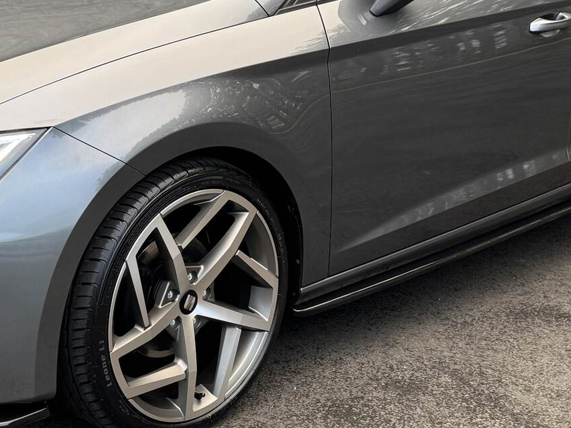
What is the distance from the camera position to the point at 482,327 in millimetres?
3855

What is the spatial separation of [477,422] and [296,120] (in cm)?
94

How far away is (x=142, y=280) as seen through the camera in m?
2.84

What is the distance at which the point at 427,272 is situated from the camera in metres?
3.95

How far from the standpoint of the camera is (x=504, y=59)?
3.62 meters

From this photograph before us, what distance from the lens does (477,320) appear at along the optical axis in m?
3.91

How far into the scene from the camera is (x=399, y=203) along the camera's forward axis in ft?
11.3

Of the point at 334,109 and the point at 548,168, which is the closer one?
the point at 334,109

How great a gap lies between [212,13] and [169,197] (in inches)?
19.8

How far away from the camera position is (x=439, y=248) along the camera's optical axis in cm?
370

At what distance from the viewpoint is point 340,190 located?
3.23 meters

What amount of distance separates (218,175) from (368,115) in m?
0.54

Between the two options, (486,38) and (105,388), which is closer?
(105,388)

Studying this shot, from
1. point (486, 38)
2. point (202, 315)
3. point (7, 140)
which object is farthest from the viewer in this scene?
point (486, 38)

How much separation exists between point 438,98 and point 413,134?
139 millimetres

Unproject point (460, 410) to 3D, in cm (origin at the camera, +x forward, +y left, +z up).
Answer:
(331, -47, -53)

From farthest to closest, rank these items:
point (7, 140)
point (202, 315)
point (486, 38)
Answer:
point (486, 38) → point (202, 315) → point (7, 140)

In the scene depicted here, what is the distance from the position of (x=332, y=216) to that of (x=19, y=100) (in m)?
1.01

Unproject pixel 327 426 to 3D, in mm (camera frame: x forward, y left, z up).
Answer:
(3192, -107, -555)

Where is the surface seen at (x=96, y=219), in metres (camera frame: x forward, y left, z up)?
(2.62, 0.42, -0.01)

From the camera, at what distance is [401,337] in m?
3.75

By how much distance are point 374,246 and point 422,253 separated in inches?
10.6

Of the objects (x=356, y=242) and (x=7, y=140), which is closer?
(x=7, y=140)
